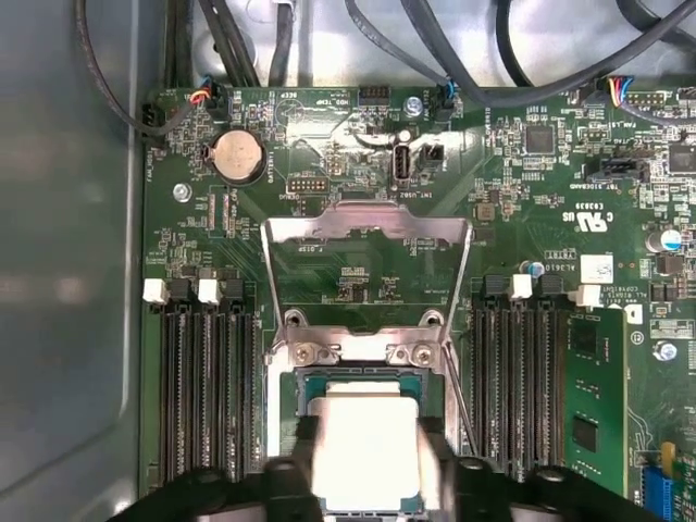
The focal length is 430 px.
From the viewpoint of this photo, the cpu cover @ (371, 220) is 173 mm away.
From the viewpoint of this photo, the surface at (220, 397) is 171 mm away.
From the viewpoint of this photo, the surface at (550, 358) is 167 mm away.
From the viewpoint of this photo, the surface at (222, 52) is 188 mm away.
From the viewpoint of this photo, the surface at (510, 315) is 169 mm away.
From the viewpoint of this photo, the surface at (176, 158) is 177 mm away.
